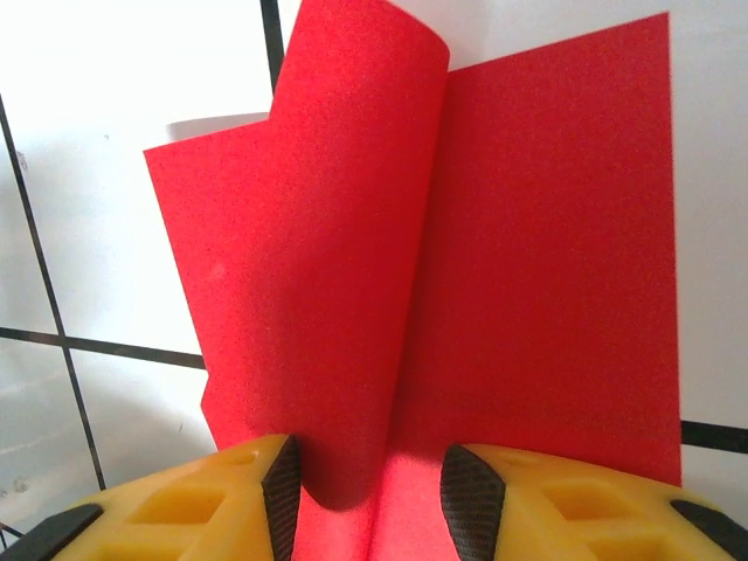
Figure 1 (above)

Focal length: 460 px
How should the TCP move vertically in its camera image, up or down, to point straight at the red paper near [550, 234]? up
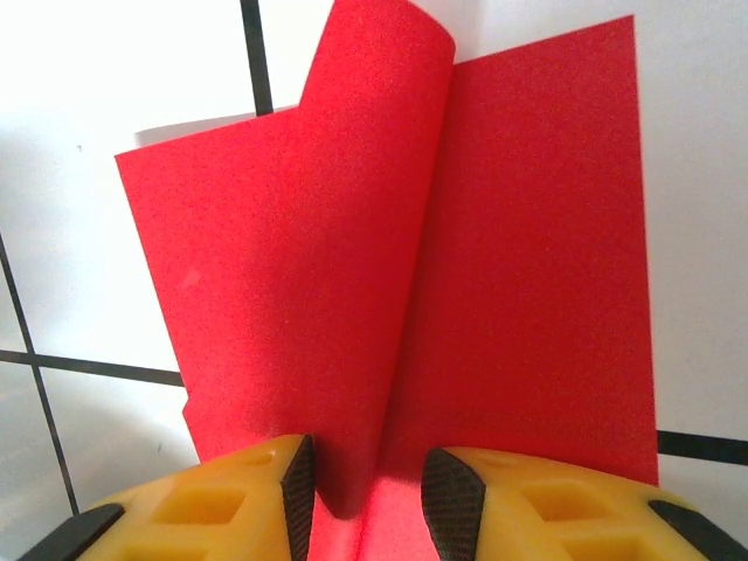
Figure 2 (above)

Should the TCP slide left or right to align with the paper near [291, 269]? left
